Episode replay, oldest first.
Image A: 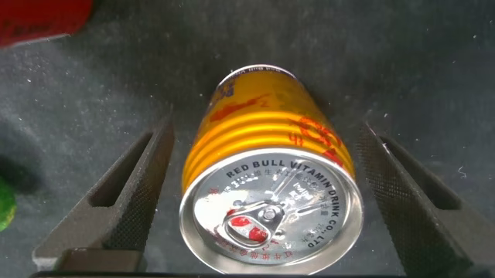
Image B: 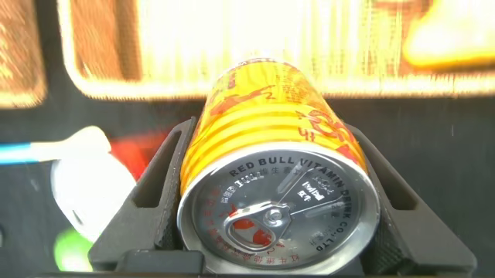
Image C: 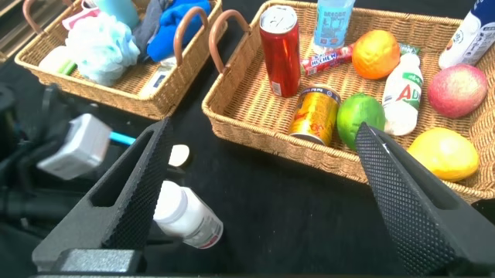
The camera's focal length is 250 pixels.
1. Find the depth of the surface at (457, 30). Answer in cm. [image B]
19
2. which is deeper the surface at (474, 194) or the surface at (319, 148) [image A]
surface at (474, 194)
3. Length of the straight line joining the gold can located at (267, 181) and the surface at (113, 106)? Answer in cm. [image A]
13
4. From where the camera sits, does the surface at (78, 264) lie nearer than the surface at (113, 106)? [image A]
Yep
